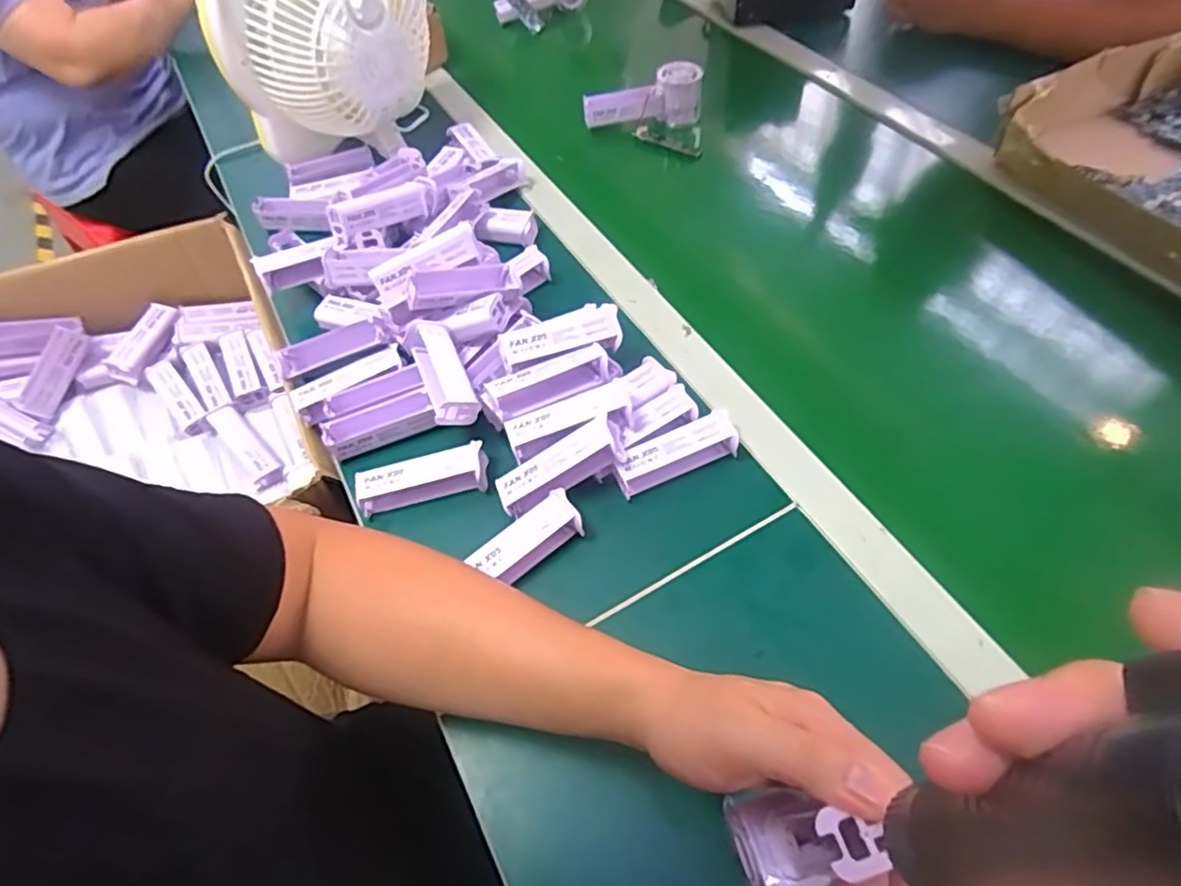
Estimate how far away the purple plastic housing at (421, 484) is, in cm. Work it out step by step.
Endpoints: (354, 494), (488, 463)
Real span ≈ 10.9 cm
Span in the image = √((488 - 354)² + (494 - 463)²) = 138 px
Focal length ≈ 650 px
Distance from the camera = focal length · real span / span in the image = 650 · 10.9 / 138 = 51.3 cm
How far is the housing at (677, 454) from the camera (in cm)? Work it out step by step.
Endpoints: (615, 477), (735, 428)
Real span ≈ 10.3 cm
Span in the image = √((735 - 615)² + (477 - 428)²) = 130 px
Distance from the camera = focal length · real span / span in the image = 650 · 10.3 / 130 = 51.5 cm
